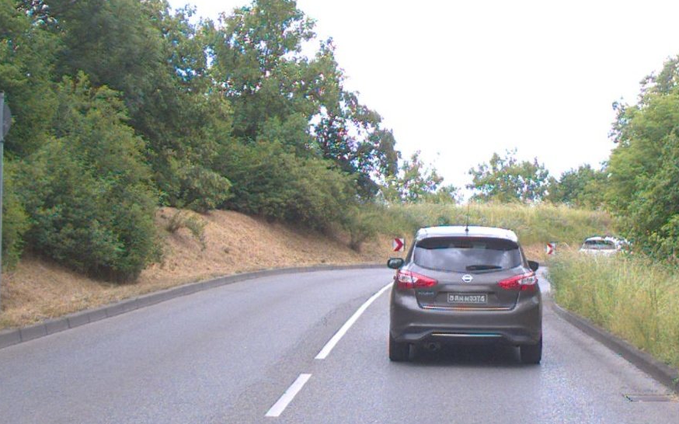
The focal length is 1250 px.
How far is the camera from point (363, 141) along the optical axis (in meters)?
60.4

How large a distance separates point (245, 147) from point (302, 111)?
3.34m

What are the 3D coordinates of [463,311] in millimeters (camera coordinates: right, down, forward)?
(1336, 1027, 13455)

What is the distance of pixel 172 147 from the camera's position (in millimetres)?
37886

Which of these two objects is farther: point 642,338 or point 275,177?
point 275,177

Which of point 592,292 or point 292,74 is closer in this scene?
point 592,292

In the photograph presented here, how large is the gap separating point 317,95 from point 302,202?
783cm

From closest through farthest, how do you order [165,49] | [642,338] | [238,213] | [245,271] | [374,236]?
[642,338] → [245,271] → [165,49] → [238,213] → [374,236]

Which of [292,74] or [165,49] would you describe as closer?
[165,49]

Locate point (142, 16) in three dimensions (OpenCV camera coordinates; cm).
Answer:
(-507, -481, 3309)

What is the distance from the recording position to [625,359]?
48.2 feet

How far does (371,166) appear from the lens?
6102 centimetres

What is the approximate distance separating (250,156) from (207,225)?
10.4 metres

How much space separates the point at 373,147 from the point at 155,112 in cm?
2522

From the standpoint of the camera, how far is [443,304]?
1356 centimetres

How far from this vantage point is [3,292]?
2056 centimetres

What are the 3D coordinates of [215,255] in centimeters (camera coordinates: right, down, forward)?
(-373, 125, 3855)

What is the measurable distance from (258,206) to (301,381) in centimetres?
3564

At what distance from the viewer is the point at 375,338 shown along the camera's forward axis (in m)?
17.2

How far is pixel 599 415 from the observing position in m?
10.3

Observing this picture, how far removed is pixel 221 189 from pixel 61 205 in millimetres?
22618

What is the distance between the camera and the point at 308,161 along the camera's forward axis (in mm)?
50756

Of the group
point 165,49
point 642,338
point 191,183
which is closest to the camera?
point 642,338
